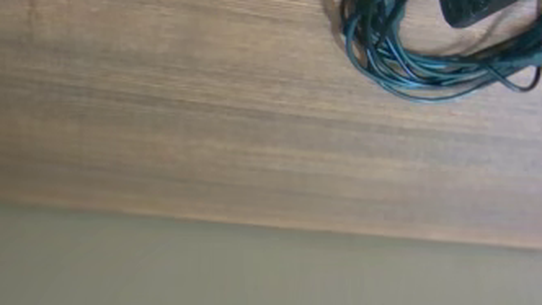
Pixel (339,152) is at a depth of 20.0 inches.
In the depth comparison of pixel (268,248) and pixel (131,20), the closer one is pixel (131,20).
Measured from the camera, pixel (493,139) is 19.8 inches away.
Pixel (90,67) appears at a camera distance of 15.1 inches.
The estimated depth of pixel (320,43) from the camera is 15.0 inches.
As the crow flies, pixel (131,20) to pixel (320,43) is 5.1 inches.
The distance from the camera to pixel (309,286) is 25.1 inches.
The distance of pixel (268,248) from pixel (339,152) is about 7.5 inches.
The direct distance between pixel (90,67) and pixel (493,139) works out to 13.8 inches.
